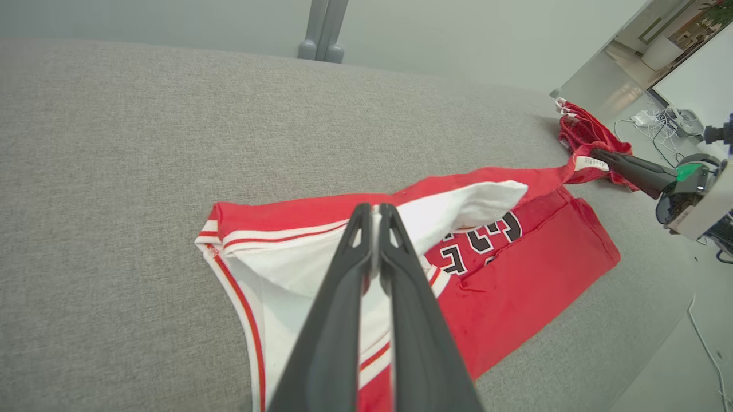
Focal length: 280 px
Input: Find the distance between the spot at pixel [524, 58] and the camera.
Output: 0.898 m
Input: Of the spot at pixel [485, 363] and the spot at pixel [414, 65], which is a longer way from the camera?
Output: the spot at pixel [414, 65]
Input: Note to self: check how much farther the spot at pixel [640, 326] is from the camera than the spot at pixel [125, 305].
Output: 0.167 m
Input: Say how far the spot at pixel [678, 115] is from the spot at pixel [640, 326].
Output: 3.278 m
